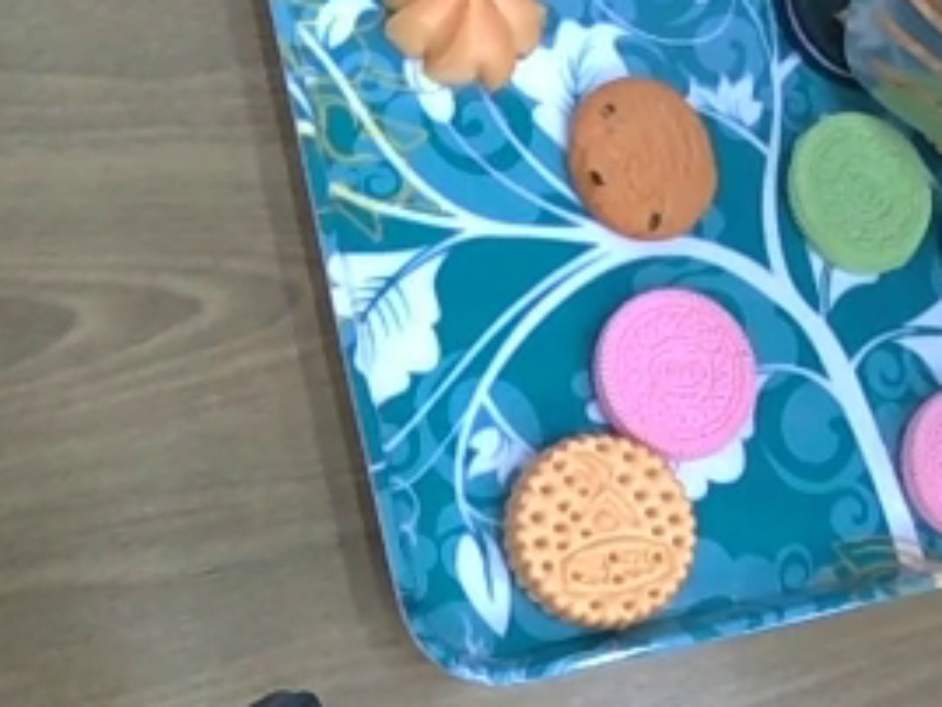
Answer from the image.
Query: Let me know whether the pink cookie near 677,372 exceeds 8.9 centimeters in width. Return JSON.
Result: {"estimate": false}
Query: What depth does the camera see the pink cookie near 677,372 at? (Unit: cm) Roughly is fine. Return JSON.
Result: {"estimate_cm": 35}
